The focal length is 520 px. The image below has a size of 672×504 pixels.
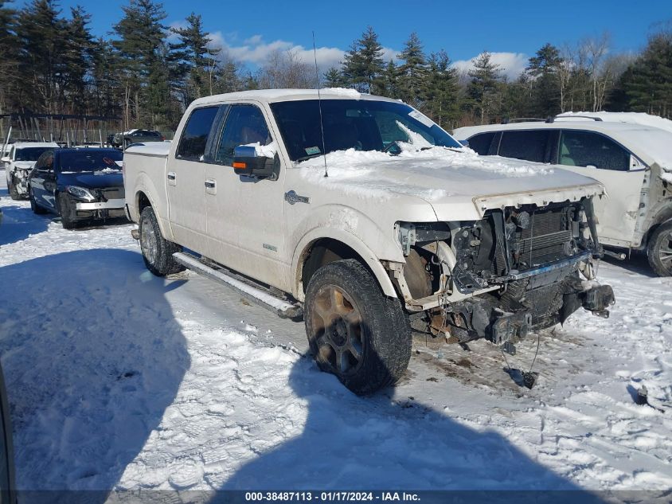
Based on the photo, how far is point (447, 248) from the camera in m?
3.36

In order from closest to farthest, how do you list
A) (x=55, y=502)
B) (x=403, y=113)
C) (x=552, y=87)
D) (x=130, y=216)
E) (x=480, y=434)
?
(x=55, y=502) → (x=480, y=434) → (x=403, y=113) → (x=130, y=216) → (x=552, y=87)

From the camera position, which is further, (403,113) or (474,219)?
(403,113)

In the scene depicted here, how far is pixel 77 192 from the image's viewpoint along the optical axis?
35.7ft

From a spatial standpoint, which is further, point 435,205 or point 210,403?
point 210,403

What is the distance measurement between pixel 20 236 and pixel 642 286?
10908mm

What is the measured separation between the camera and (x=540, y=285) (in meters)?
3.71

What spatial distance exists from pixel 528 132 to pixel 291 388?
20.3ft

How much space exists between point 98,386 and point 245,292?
142 cm

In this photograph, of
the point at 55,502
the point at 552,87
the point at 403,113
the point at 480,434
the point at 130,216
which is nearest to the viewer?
the point at 55,502

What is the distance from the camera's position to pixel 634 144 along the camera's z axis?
22.8 feet

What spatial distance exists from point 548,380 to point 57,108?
5912 centimetres

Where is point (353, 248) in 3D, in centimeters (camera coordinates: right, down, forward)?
(12, -2, 361)

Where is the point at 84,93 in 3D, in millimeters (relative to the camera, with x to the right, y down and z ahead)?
(-26424, -16670, 54241)

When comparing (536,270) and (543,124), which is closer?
(536,270)

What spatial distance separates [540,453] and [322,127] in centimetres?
284

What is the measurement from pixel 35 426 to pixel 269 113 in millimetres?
2960

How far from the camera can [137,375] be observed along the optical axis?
13.5ft

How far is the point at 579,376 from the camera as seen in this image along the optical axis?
4104 millimetres

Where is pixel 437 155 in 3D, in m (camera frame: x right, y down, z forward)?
(0.90, -0.85, 4.55)

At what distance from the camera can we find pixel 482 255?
11.5ft

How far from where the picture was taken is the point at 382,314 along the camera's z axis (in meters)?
3.48

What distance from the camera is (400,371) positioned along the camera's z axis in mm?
3588
